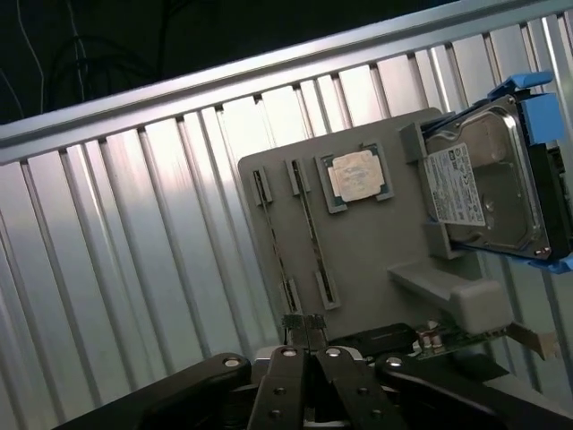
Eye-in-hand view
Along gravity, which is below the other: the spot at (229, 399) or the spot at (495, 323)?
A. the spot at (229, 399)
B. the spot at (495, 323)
B.
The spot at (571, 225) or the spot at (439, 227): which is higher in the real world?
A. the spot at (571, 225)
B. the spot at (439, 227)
A.
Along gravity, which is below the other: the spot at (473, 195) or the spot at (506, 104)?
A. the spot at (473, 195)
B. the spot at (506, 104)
A.
